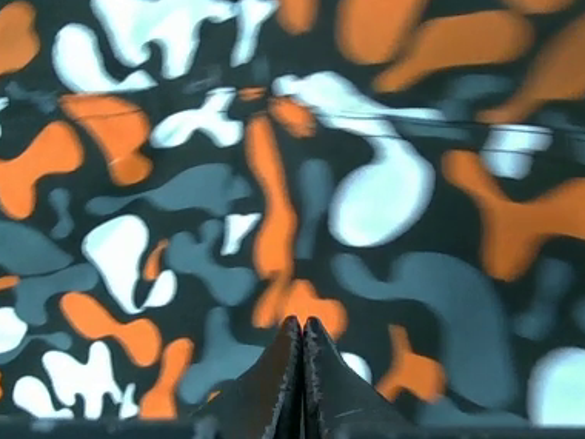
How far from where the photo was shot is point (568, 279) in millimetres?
188

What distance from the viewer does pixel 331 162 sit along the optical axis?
8.18 inches

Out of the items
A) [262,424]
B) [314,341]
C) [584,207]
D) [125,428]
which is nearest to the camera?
[125,428]

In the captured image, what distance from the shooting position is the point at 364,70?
201mm

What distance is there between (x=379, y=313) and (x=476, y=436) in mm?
181

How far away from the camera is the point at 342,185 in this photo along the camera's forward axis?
0.684 ft

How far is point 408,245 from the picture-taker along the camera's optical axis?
20.5cm

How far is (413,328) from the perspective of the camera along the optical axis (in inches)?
8.21

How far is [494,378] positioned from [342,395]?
129 mm

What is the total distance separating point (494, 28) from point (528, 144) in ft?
0.118

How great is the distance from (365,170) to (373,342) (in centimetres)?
6.1

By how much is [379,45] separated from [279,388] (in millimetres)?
135

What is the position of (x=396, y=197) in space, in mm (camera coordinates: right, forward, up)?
(35, 203, 7)

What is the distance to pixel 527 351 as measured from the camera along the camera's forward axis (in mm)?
195

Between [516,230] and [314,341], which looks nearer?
[314,341]

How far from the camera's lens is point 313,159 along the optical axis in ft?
0.689

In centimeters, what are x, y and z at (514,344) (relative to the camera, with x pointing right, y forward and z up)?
(7.4, 19.7, -4.1)

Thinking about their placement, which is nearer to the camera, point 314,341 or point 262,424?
point 262,424

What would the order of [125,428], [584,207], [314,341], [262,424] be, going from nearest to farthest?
1. [125,428]
2. [262,424]
3. [314,341]
4. [584,207]

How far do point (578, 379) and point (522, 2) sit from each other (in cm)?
11.7

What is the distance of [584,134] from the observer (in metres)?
0.181

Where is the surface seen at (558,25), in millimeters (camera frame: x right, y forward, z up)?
(78, 180, 56)

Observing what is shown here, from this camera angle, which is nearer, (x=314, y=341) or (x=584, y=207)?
(x=314, y=341)
